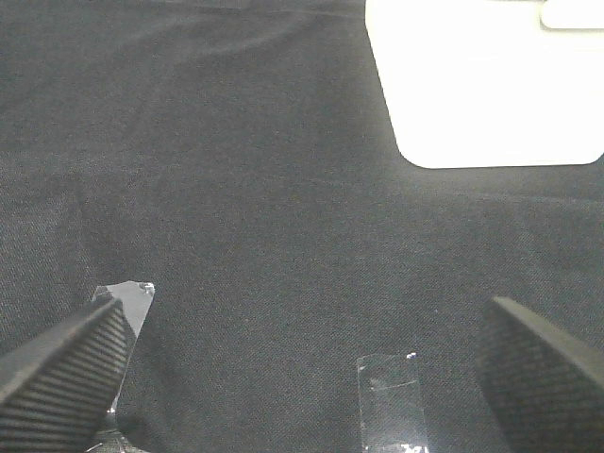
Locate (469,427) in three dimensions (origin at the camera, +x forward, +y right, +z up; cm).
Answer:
(33.4, 11.7, -15.2)

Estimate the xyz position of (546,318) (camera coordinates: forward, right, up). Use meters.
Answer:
(0.391, 0.200, -0.089)

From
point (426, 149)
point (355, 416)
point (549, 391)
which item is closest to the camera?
point (549, 391)

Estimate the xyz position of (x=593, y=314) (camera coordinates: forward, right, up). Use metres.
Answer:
(0.394, 0.240, -0.086)

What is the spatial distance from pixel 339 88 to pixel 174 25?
0.20 meters

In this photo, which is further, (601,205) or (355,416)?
(601,205)

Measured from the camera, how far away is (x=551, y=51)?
1.224 ft

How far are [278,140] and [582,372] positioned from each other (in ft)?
1.38

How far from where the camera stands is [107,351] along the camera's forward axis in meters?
0.11

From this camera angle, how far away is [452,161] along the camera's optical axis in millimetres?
481

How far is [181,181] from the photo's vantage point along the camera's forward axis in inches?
17.57

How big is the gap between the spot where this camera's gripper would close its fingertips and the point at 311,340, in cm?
25.7

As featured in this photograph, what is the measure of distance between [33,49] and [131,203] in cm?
23.3

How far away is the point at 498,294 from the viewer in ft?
1.32

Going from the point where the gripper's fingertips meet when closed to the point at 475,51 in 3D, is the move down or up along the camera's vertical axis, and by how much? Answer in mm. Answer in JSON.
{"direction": "up", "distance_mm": 157}

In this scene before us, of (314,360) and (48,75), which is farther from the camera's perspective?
(48,75)

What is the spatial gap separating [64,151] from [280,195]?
0.664 feet

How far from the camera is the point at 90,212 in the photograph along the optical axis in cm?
40.8

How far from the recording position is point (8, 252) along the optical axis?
37.9cm

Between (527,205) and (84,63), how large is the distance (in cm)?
48.3

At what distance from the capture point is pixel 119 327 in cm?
11.6

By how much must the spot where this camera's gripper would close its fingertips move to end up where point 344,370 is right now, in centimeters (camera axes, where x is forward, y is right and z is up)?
(23.4, 3.2, -8.9)

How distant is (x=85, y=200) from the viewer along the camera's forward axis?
0.41m

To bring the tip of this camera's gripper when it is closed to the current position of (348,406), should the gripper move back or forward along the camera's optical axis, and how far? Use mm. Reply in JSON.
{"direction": "forward", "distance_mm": 219}

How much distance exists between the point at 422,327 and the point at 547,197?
20.6cm

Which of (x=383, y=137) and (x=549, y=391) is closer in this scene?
(x=549, y=391)

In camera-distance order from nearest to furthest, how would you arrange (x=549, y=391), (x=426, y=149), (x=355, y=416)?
(x=549, y=391), (x=355, y=416), (x=426, y=149)
